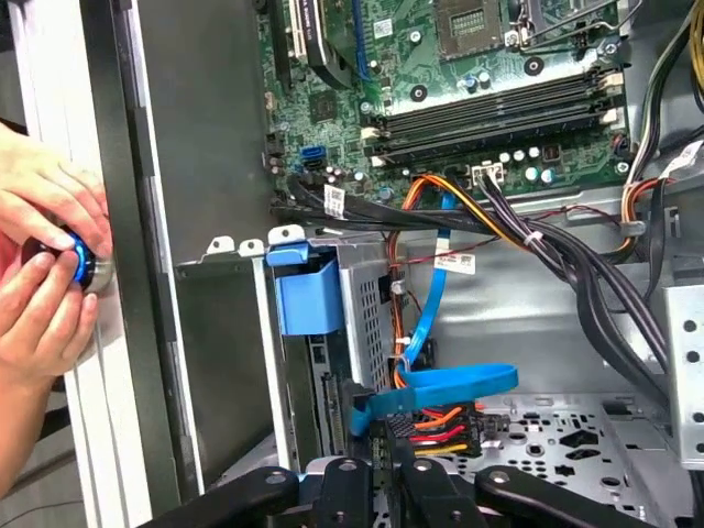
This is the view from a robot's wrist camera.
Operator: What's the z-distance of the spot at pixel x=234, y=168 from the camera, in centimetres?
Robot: 28.3 cm
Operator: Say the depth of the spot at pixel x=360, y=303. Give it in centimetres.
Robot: 20.9 cm
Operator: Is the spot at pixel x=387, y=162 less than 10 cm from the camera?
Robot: no
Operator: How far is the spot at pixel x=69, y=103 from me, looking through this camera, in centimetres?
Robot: 44.0 cm
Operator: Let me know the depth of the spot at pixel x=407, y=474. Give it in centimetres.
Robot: 10.9 cm
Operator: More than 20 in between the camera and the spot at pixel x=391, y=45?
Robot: no
